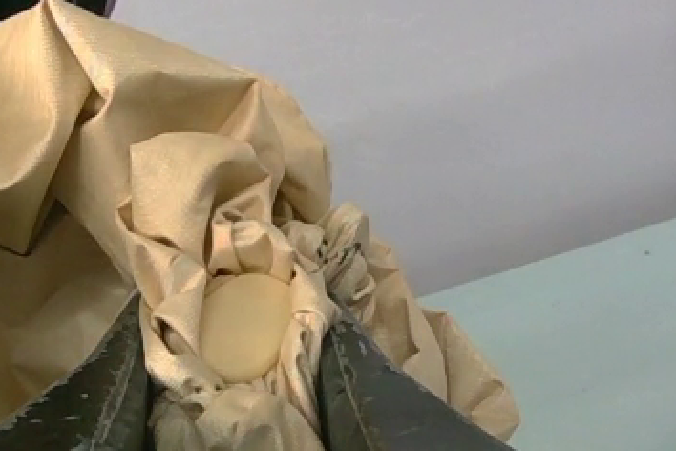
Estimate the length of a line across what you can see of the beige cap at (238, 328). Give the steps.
Physical size ~ 1.2 cm
Opposite edges: (201, 328), (287, 328)
Size in the image = 287 - 201 = 86 px
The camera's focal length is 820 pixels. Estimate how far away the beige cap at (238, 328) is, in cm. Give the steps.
Depth = focal length * physical size / size in the image = 820 * 1.2 / 86 = 11.4 cm
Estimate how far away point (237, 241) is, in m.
0.122
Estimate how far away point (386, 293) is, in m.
0.152
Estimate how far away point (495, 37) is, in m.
0.837
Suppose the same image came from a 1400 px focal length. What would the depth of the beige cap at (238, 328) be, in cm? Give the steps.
Depth = focal length * physical size / size in the image = 1400 * 1.2 / 86 = 19.5 cm
